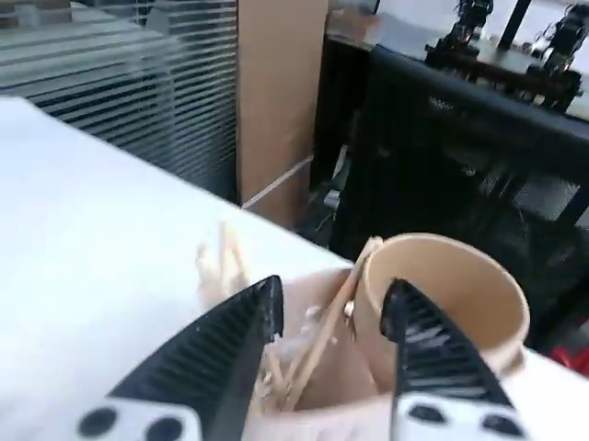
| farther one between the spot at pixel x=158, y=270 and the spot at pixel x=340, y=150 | The spot at pixel x=340, y=150. |
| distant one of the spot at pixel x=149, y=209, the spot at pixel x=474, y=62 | The spot at pixel x=474, y=62. |
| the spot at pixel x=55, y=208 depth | 429 millimeters. |
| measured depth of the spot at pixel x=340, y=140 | 1759 millimeters. |
